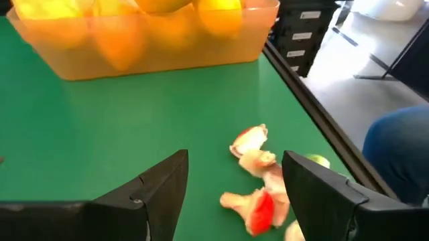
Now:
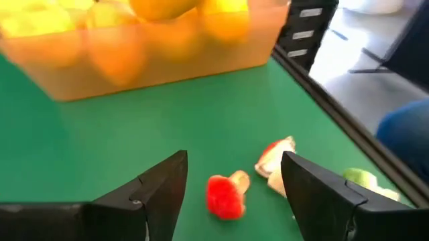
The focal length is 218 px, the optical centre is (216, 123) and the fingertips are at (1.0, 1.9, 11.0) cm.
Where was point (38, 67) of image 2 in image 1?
[47, 48]
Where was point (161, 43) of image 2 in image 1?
[159, 33]
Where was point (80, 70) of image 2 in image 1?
[85, 53]
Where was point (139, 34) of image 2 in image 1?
[139, 24]
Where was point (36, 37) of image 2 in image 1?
[47, 20]
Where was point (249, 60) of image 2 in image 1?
[241, 55]
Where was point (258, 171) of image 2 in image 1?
[232, 151]
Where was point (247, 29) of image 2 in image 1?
[240, 26]
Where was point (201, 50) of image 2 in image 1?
[197, 43]
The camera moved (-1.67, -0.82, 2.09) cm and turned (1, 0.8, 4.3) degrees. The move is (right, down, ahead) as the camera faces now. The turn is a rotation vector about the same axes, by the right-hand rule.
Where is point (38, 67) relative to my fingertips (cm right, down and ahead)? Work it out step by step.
Match in image 1: (47, 48)
Lens distortion: small
Without the rotation = (47, 48) rotated by (-1, -0.8, -4.3) degrees = (38, 64)
Shift in y = 64 - 67 = -3 px, too small to triangulate
Depth by eye ≈ 17.5 cm
Right of the camera ≈ -14.5 cm
Down from the camera ≈ -4.5 cm
From the fingertips = (right, down, depth) - fingertips = (-14.5, -4.5, 17.5) - (1.0, 1.9, 11.0) = (-15.5, -6.4, 6.5) cm
Between the fingers? no
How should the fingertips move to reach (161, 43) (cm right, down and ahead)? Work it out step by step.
Match in image 1: (159, 33)
Lens distortion: small
Without the rotation = (159, 33) rotated by (-1, -0.8, -4.3) degrees = (150, 42)
Shift in x = 150 - 161 = -11 px
Pixels from centre = 150 - 216 = -66 px
Depth = (focal length × move right - pixels from centre × move ahead) / shift = (218 × (-1.67) - (-66) × 2.09) / (-11) = (-364.06 - (-137.94)) / (-11) = -226.12 / (-11) = 20.6 cm
Right of the camera = (x - centre x) × depth / focal length = (161 - 216) × 20.6 / 218 = -5.2 cm
Down from the camera = (y - centre y) × depth / focal length = (43 - 123) × 20.6 / 218 = -7.6 cm
From the fingertips = (right, down, depth) - fingertips = (-5.2, -7.6, 20.6) - (1.0, 1.9, 11.0) = (-6.2, -9.5, 9.6) cm
Between the fingers? no
